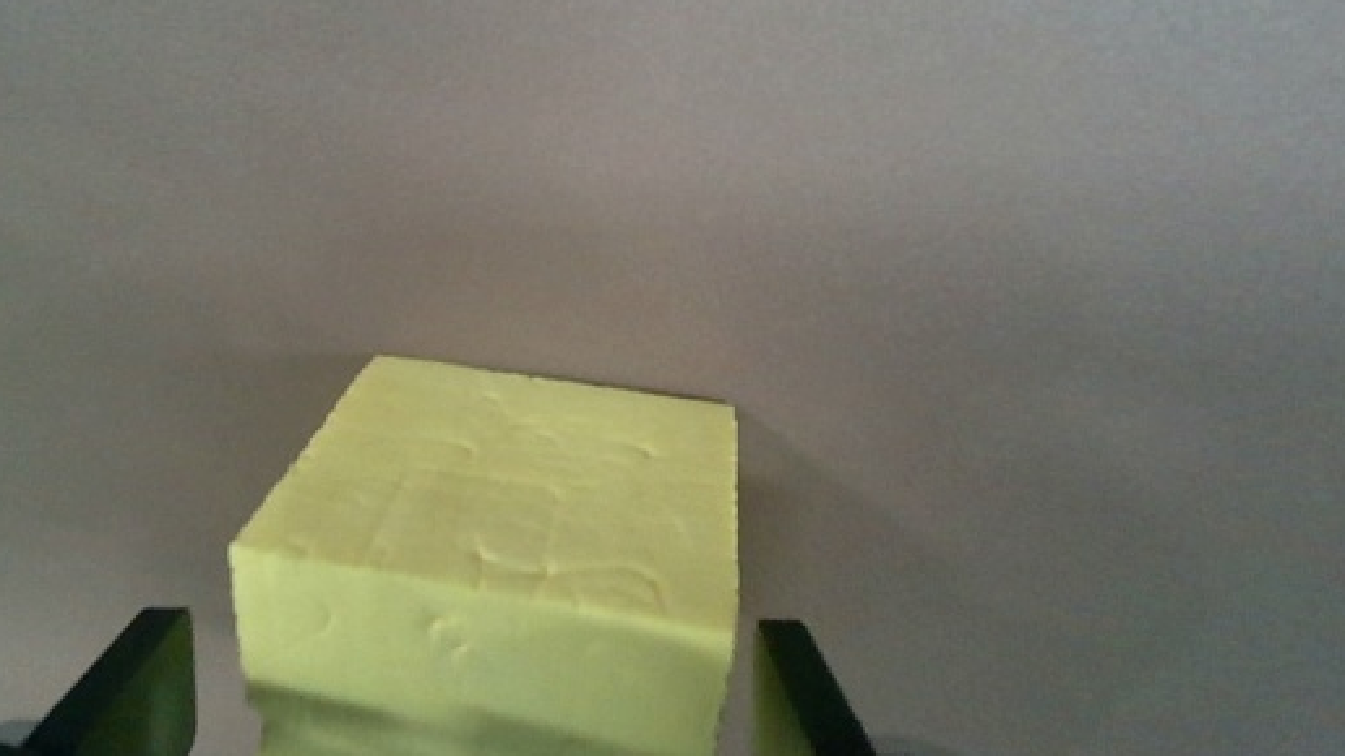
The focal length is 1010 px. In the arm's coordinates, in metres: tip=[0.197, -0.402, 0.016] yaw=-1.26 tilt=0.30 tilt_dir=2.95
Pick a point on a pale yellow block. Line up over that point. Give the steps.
Pale yellow block: at (488, 634)
Going straight down, the gripper lands at: (473, 674)
Gap right in the image ≈ 0.010 m
Gap up in the image ≈ 0.034 m
Image right, in the arm's axes = (cos(yaw), sin(yaw)) = (cos(-1.26), sin(-1.26)) = (0.306, -0.952)
Image up, in the arm's axes = (-sin(yaw), cos(yaw)) = (0.952, 0.306)
Move = gap right × image right + gap up × image up = 0.010 × (0.306, -0.952) + 0.034 × (0.952, 0.306) = (0.035, 0.001) m
New position = tip + move = (0.197, -0.402) + (0.035, 0.001) = (0.232, -0.401) m
Distance to move = √(0.035² + 0.001²) = 0.035 m
Lined up before the move (within 0.02 m)? 0.035 ≥ 0.02, so no
